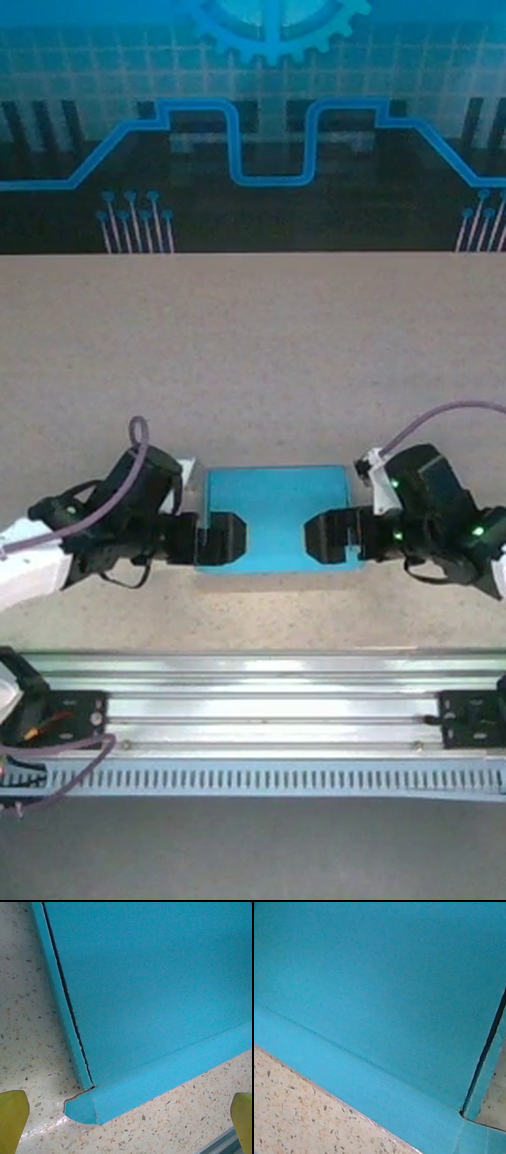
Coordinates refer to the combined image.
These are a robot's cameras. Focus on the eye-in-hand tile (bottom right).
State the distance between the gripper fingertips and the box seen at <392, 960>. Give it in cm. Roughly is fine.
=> 9
